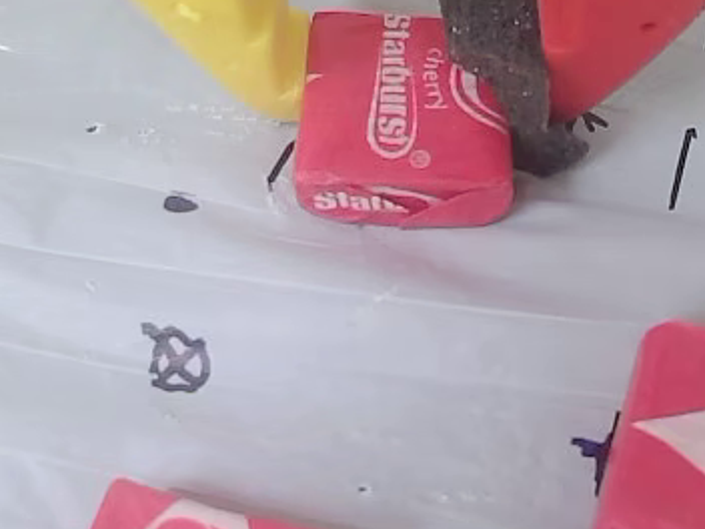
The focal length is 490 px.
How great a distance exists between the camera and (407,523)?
8.1 cm

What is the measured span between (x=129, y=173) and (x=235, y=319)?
1.68 inches

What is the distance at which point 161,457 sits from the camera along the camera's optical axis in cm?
9.2

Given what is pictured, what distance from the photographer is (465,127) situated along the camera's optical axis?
0.314 feet

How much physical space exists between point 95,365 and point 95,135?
5.3cm

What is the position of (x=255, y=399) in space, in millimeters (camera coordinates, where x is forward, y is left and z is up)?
(93, 18, -26)

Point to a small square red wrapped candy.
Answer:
(401, 119)

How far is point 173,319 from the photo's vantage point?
0.099 metres

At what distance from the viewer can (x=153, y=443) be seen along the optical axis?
9.3 centimetres

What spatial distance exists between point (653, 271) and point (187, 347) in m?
0.092

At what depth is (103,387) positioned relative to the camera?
98 millimetres

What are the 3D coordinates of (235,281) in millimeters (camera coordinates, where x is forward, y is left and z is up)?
(99, 23, -4)

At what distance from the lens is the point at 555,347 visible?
0.090m

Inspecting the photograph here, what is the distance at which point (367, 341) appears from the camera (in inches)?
3.65

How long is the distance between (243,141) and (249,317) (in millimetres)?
42
